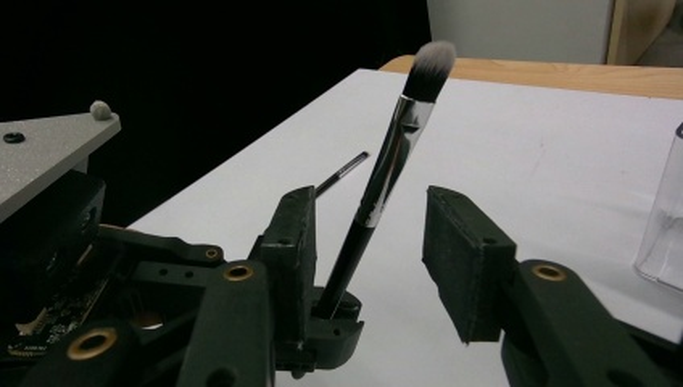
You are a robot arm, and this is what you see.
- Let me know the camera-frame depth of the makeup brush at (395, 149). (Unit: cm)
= 9.1
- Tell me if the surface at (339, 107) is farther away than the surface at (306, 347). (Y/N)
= Y
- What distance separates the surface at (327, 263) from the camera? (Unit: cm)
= 30.1
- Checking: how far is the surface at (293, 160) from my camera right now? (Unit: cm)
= 44.8
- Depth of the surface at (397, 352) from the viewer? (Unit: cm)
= 22.5
